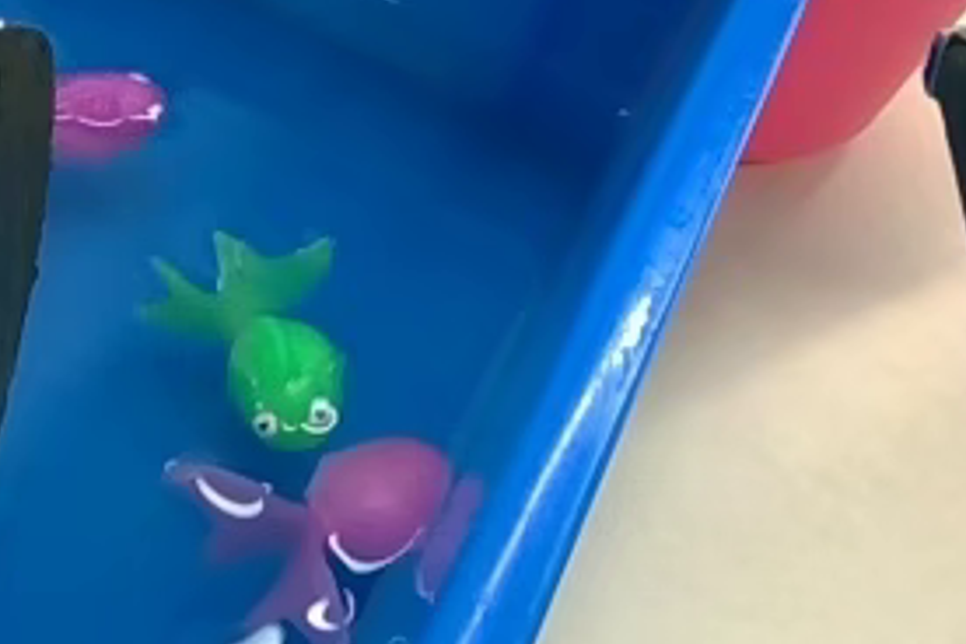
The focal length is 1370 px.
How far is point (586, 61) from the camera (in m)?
0.26
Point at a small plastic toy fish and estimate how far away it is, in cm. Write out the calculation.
Location: (106, 110)
Opposite edges: (110, 71), (110, 159)
Size in pixels = 159 - 71 = 88 px
Actual size ~ 1.7 cm
Distance = focal length * actual size / size in pixels = 1370 * 1.7 / 88 = 26.5 cm
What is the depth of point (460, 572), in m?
0.14
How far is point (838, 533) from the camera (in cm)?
24.0
